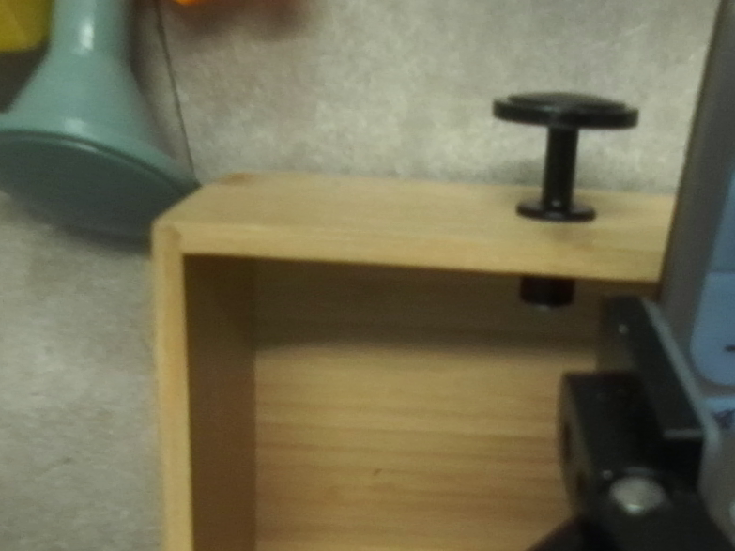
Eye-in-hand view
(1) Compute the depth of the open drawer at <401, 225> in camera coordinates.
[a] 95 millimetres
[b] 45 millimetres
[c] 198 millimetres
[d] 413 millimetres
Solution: c
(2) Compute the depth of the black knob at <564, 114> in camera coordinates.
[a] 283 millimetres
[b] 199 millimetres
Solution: b
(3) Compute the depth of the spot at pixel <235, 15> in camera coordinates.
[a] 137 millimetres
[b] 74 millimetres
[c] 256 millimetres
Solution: c
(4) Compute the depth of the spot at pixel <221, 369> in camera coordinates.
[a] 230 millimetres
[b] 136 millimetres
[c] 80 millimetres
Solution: a
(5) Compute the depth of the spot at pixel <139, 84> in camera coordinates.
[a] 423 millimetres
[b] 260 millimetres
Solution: b
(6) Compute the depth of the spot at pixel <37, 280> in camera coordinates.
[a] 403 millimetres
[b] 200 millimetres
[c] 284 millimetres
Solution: c
